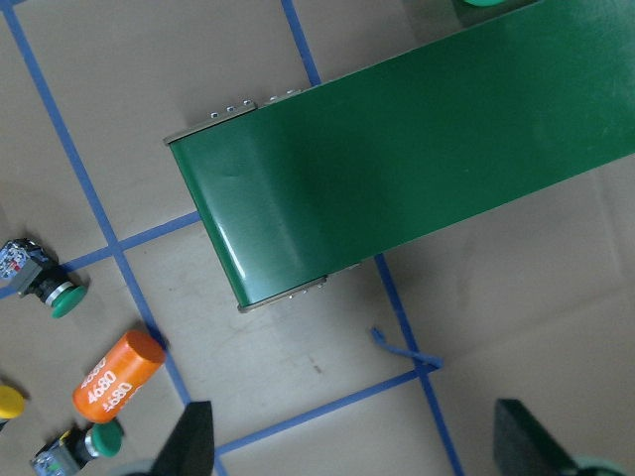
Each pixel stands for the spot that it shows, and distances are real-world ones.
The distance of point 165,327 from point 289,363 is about 5.2 in.
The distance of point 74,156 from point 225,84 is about 6.2 in.
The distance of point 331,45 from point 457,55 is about 4.8 in.
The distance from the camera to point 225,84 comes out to 17.1 in.
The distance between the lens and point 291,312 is 18.5 in.
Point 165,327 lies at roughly 18.2 in from the camera.
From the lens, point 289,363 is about 18.8 in away.
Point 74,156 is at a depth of 17.1 in.
